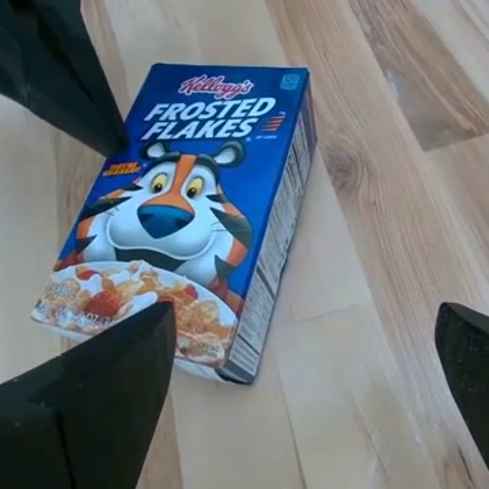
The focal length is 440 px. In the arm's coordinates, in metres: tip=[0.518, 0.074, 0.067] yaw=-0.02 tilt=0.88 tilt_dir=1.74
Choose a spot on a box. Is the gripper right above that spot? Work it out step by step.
Box: pixel (178, 239)
Spot straight below the gripper: (334, 376)
Gap right in the picture ≈ -0.045 m
Gap up in the picture ≈ 0.035 m
Picture right, in the arm's axes = (cos(yaw), sin(yaw)) = (cos(-0.02), sin(-0.02)) = (1.000, -0.020)
Picture up, in the arm's axes = (-sin(yaw), cos(yaw)) = (0.020, 1.000)
Move = gap right × picture right + gap up × picture up = -0.045 × (1.000, -0.020) + 0.035 × (0.020, 1.000) = (-0.044, 0.036) m
Target = tip + move = (0.518, 0.074) + (-0.044, 0.036) = (0.474, 0.110) m
Distance to move = √((-0.044)² + 0.036²) = 0.057 m
Lined up (within 0.02 m)? 0.057 ≥ 0.02, so no
